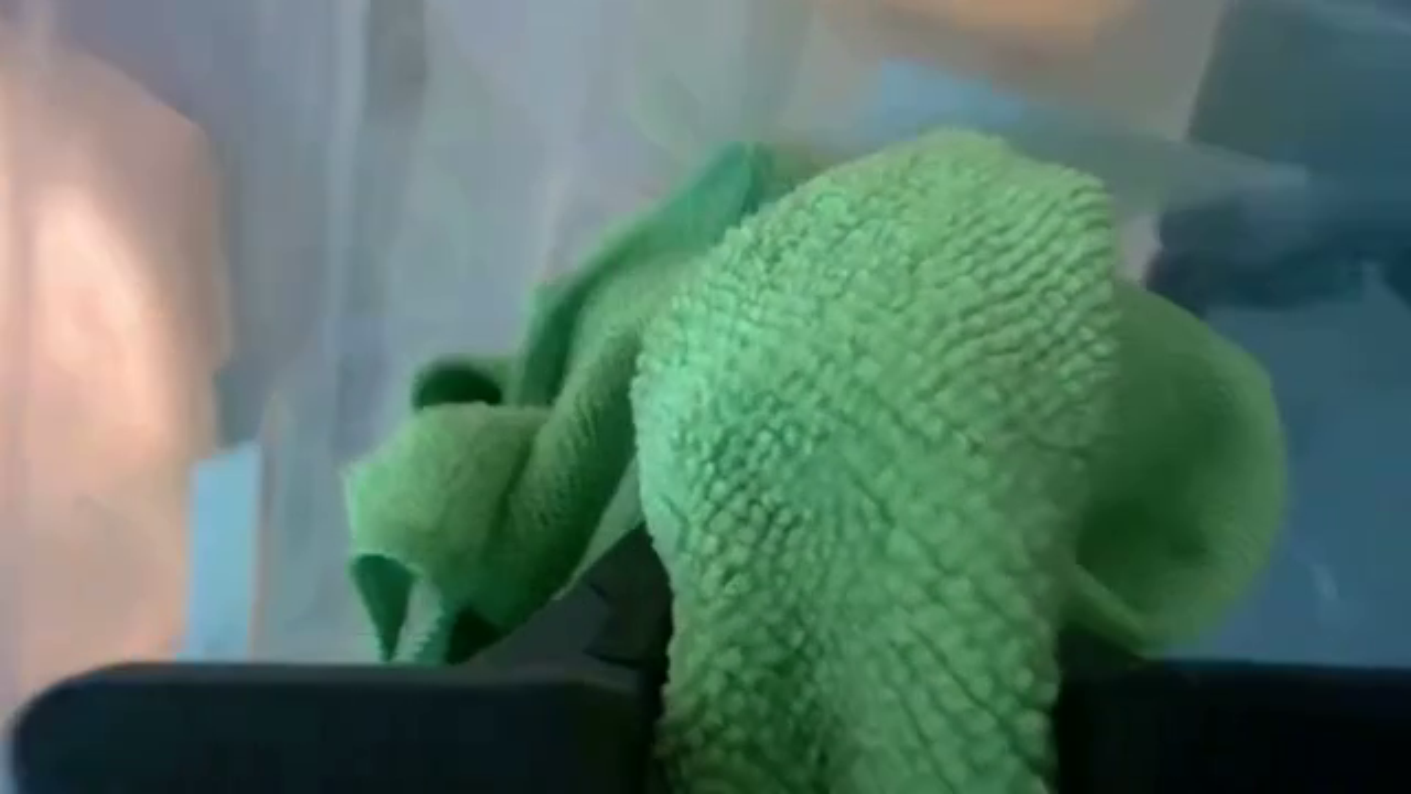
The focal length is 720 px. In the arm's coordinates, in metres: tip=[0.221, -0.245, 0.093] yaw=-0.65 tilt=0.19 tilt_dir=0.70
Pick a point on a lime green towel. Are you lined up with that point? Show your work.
Lime green towel: at (885, 442)
Going straight down, the gripper lands at: (776, 527)
Gap right in the picture: about 0.004 m
Gap up in the picture: about 0.022 m
Picture right, in the arm's axes = (cos(yaw), sin(yaw)) = (cos(-0.65), sin(-0.65)) = (0.796, -0.605)
Picture up, in the arm's axes = (-sin(yaw), cos(yaw)) = (0.605, 0.796)
Move = gap right * picture right + gap up * picture up = 0.004 * (0.796, -0.605) + 0.022 * (0.605, 0.796) = (0.016, 0.015) m
Target = tip + move = (0.221, -0.245) + (0.016, 0.015) = (0.237, -0.230) m
Length of the move = sqrt(0.016^2 + 0.015^2) = 0.022 m
Lined up (within 0.02 m)? 0.022 >= 0.02, so no
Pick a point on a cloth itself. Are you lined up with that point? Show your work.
Cloth itself: at (728, 660)
Going straight down, the gripper lands at: (776, 527)
Gap right in the picture: about -0.010 m
Gap up in the picture: about 0.002 m
Picture right, in the arm's axes = (cos(yaw), sin(yaw)) = (cos(-0.65), sin(-0.65)) = (0.796, -0.605)
Picture up, in the arm's axes = (-sin(yaw), cos(yaw)) = (0.605, 0.796)
Move = gap right * picture right + gap up * picture up = -0.010 * (0.796, -0.605) + 0.002 * (0.605, 0.796) = (-0.007, 0.008) m
Target = tip + move = (0.221, -0.245) + (-0.007, 0.008) = (0.214, -0.237) m
Length of the move = sqrt((-0.007)^2 + 0.008^2) = 0.011 m
Lined up (within 0.02 m)? 0.011 < 0.02, so yes
